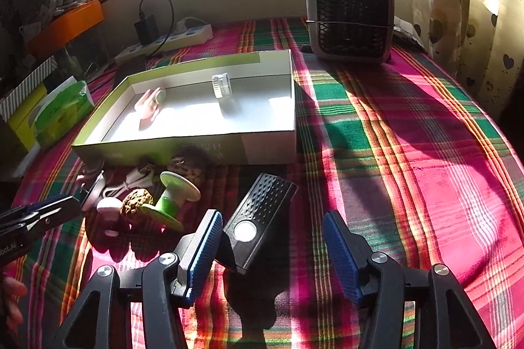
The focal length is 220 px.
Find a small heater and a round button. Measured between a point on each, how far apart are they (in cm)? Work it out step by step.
Small heater: pixel (349, 7), depth ≈ 22.0 cm
Round button: pixel (245, 231), depth ≈ 12.0 cm
Offset in the image plane ≈ 25.6 cm
Depth offset = 22.0 − 12.0 = 10.0 cm
Straight-line distance = √(offset in the image plane² + depth offset²) = √(25.6² + 10.0²) = 27.5 cm
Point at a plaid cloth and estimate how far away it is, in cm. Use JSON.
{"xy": [398, 151], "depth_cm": 17.4}
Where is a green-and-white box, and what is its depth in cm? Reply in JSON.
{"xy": [208, 122], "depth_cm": 22.1}
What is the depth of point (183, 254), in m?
0.079
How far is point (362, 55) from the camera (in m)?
0.260
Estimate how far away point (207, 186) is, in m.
0.170
